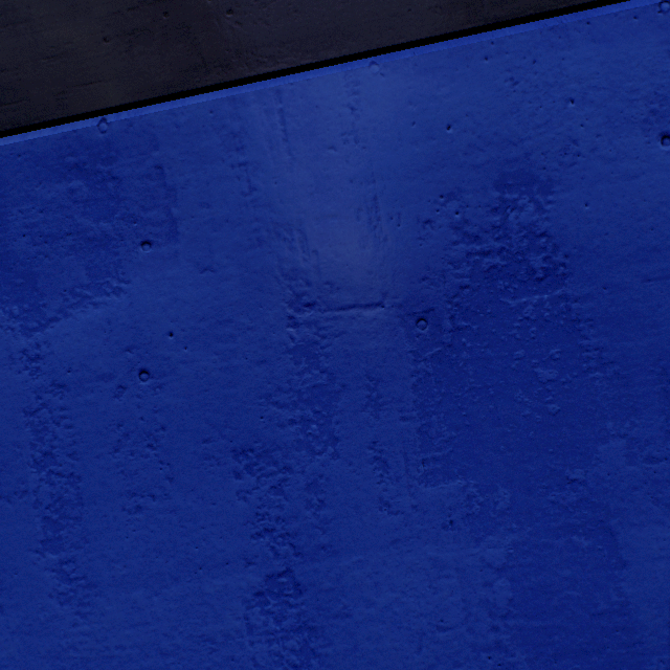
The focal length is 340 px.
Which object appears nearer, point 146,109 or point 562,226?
point 562,226

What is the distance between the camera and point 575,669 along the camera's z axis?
1164mm

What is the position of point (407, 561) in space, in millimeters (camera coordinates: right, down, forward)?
(260, 809, 1195)

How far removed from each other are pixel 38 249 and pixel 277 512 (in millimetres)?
1340

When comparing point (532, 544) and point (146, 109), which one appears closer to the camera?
point (532, 544)

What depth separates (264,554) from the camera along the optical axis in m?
1.22

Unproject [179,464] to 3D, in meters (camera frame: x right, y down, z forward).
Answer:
(-0.57, 0.48, 1.24)

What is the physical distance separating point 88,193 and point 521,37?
5.57ft

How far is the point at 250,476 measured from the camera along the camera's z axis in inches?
48.3

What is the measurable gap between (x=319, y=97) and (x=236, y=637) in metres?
2.00

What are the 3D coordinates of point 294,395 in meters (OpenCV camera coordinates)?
(-0.15, 0.22, 1.22)

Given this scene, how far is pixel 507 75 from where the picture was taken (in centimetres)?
121

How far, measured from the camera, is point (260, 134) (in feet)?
4.09

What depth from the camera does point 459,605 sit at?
119 centimetres

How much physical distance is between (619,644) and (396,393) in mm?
1151

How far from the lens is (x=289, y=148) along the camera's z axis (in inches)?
48.8

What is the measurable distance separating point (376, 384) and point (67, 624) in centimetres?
146

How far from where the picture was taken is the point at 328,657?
120cm

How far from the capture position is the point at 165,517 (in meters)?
1.24

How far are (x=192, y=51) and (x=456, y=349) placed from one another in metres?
1.48

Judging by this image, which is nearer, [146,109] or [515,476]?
[515,476]
